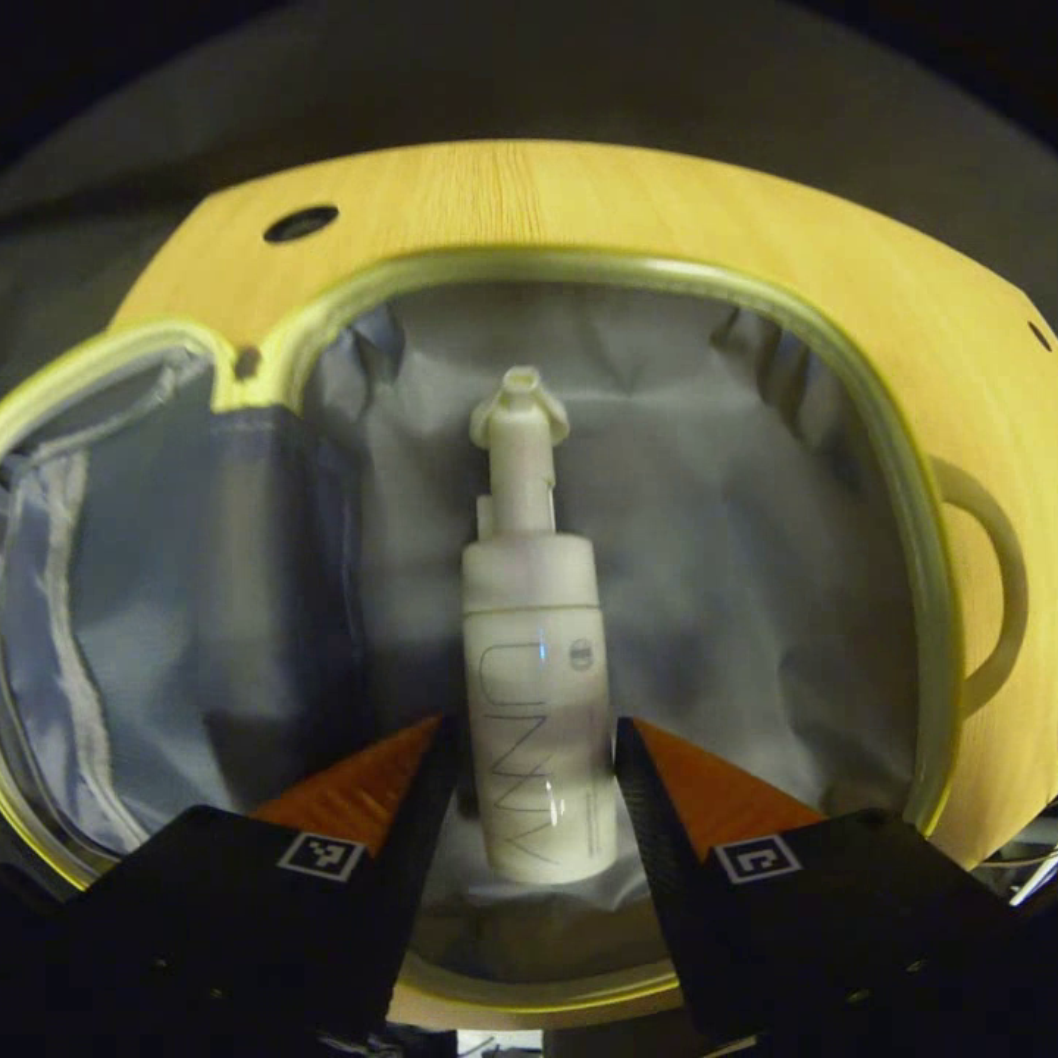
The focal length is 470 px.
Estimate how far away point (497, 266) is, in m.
0.148
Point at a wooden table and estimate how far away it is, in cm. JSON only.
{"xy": [628, 199], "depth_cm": 27.0}
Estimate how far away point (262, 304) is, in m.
0.220
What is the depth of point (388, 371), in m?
0.183
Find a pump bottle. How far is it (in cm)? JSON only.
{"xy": [535, 706], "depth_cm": 12.0}
